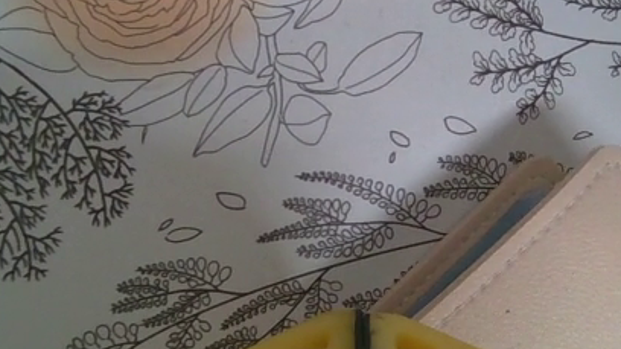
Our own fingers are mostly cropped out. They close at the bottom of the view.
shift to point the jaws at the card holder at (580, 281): Right 3.9 centimetres, up 0.2 centimetres
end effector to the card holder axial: 1.2 centimetres
